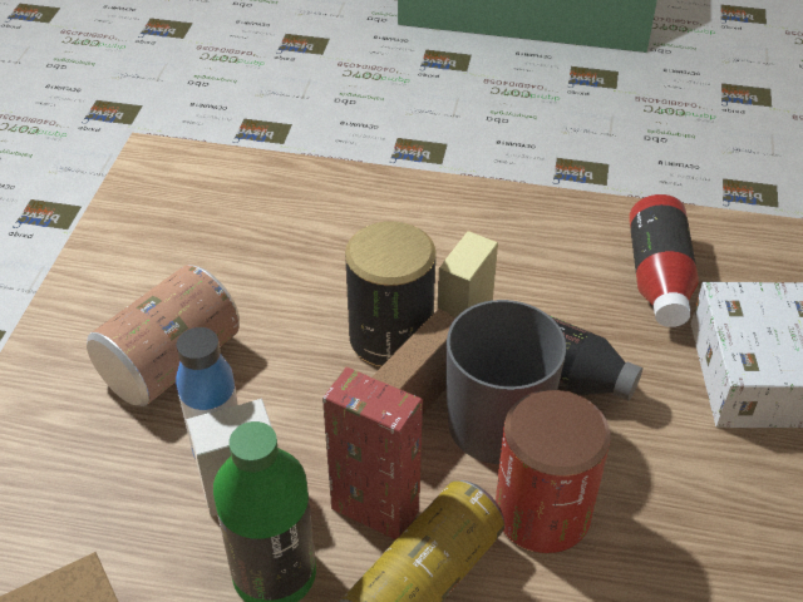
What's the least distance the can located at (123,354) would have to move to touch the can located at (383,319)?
9 centimetres

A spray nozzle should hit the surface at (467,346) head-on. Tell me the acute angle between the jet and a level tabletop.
2 deg

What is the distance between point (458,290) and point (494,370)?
7 centimetres

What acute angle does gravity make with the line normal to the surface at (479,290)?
90 deg

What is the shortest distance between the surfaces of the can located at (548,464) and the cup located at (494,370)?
1 centimetre

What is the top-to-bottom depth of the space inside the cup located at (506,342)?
9 centimetres

